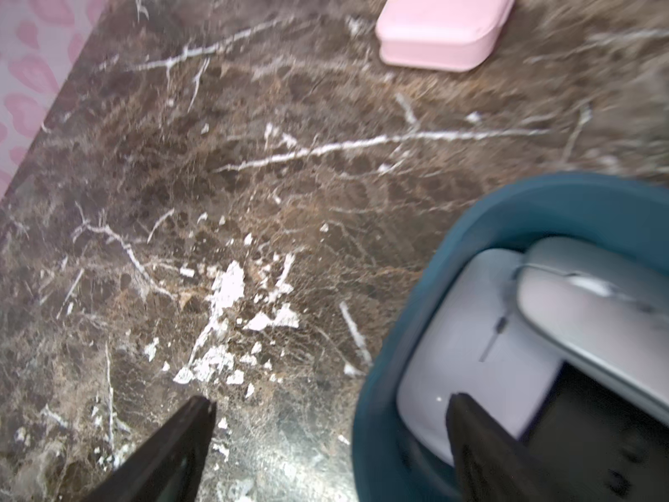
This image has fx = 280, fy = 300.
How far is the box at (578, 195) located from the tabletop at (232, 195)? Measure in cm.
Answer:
Approx. 25.0 cm
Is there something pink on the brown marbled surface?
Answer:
Yes, there is a pink item with rounded corners on it.
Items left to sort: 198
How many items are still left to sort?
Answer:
There are 198 items left to sort.
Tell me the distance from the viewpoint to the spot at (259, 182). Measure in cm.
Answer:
Approx. 26.1 cm
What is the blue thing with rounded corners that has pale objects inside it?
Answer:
An open bin or tray
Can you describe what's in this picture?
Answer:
A blue open bin holding pale, rounded objects sits on a brown marble-patterned surface, with a small pink item near the top and dark gripper fingers at the bottom.
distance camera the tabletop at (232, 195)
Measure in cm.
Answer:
Approx. 26.7 cm
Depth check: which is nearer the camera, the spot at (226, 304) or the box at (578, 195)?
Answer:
The box at (578, 195)
